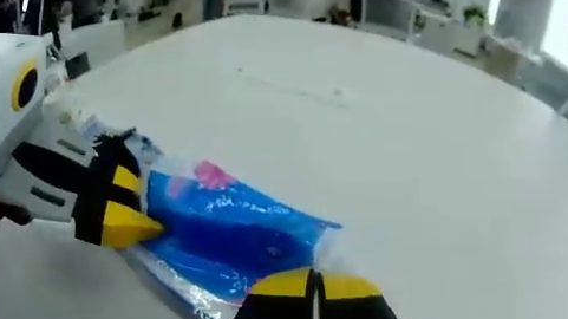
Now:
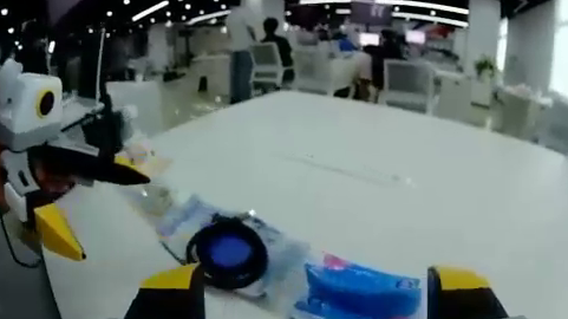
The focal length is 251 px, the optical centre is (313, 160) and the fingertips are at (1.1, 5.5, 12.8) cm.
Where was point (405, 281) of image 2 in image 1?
[296, 216]
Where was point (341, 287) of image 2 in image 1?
[192, 213]
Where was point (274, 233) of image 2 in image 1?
[156, 154]
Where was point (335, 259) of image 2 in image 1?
[218, 172]
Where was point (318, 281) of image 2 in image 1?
[162, 200]
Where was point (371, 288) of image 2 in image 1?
[237, 218]
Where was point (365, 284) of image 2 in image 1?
[233, 212]
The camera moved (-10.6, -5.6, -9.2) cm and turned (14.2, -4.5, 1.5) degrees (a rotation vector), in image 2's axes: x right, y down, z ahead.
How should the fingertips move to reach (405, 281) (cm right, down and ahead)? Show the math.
Match in image 1: (296, 216)
Lens distortion: too large to triangulate
Estimated depth ≈ 26.9 cm
Right of the camera ≈ 11.4 cm
Down from the camera ≈ 14.9 cm
Offset = (right, down, depth) - fingertips = (11.4, 14.9, 26.9) - (1.1, 5.5, 12.8) = (10.3, 9.4, 14.1) cm
Is that point where the fingertips would close? no
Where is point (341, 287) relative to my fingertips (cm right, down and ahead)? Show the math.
Match in image 1: (192, 213)
Lens distortion: too large to triangulate
Estimated depth ≈ 24.0 cm
Right of the camera ≈ 3.0 cm
Down from the camera ≈ 13.4 cm
Offset = (right, down, depth) - fingertips = (3.0, 13.4, 24.0) - (1.1, 5.5, 12.8) = (1.9, 7.9, 11.2) cm
Is that point where the fingertips would close? no
